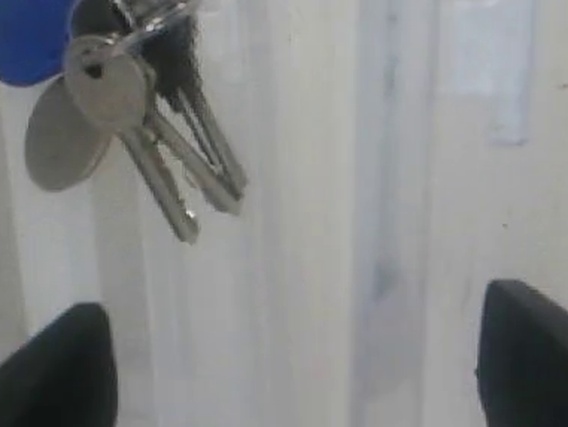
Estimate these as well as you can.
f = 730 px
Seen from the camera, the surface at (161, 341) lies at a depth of 292 millimetres.
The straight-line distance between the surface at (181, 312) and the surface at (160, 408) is 41 millimetres.
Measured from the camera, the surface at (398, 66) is 231 millimetres away.
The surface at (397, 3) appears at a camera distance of 229 millimetres.
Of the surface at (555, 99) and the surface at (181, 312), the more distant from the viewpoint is the surface at (181, 312).
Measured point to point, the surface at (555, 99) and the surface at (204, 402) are 168 millimetres apart.
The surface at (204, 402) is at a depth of 284 millimetres.
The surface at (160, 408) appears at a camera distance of 294 millimetres.
